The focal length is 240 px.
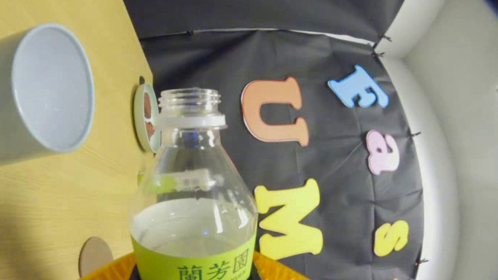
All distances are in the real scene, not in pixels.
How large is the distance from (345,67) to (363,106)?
0.264 meters

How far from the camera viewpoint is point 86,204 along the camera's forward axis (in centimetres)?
27.7

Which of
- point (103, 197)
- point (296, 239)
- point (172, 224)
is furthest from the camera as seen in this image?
point (296, 239)

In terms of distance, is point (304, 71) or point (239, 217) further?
point (304, 71)

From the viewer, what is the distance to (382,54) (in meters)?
1.329

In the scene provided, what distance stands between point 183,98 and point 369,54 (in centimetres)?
155.7

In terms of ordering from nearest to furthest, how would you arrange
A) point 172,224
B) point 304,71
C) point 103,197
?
1. point 172,224
2. point 103,197
3. point 304,71

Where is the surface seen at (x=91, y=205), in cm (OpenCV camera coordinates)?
(-23.8, 11.4, 28.8)

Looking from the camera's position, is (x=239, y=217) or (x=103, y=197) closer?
(x=239, y=217)

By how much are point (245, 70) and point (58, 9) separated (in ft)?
2.638

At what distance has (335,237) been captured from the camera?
2.787 feet

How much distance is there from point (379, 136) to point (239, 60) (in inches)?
31.23

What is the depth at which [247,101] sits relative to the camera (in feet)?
3.027

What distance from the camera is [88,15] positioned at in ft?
1.029

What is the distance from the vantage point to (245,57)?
0.970m

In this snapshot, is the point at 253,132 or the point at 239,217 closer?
the point at 239,217

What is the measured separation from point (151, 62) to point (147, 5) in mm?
293

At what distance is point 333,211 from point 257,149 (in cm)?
43.2

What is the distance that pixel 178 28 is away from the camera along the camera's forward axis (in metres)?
0.894

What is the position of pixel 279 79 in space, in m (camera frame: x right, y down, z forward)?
(0.139, -0.300, 0.997)

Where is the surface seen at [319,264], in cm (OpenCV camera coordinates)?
(31.9, 55.6, 79.7)

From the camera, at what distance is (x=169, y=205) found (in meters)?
0.091

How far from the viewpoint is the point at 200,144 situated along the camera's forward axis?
10.4 centimetres
